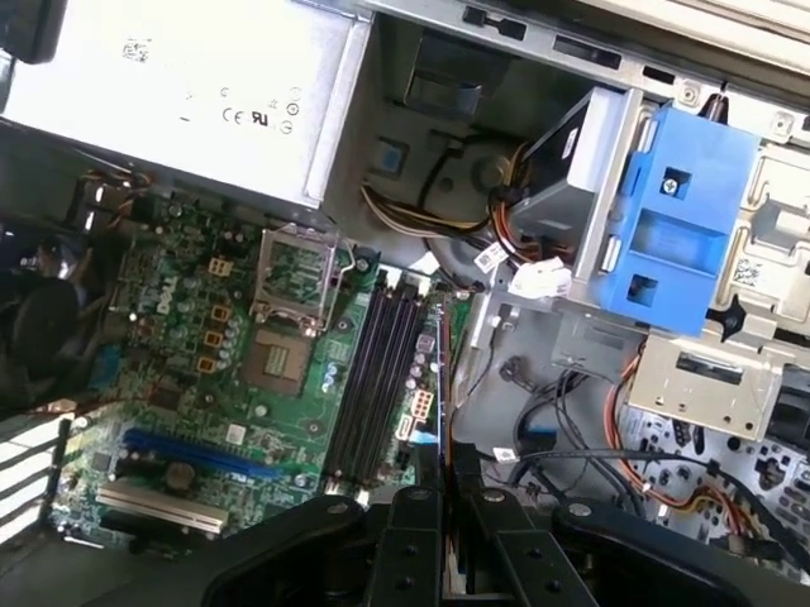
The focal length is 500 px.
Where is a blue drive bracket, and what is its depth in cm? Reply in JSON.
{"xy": [681, 192], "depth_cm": 19.5}
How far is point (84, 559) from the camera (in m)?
0.335
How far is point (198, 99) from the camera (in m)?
0.197
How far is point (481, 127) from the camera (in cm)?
33.8
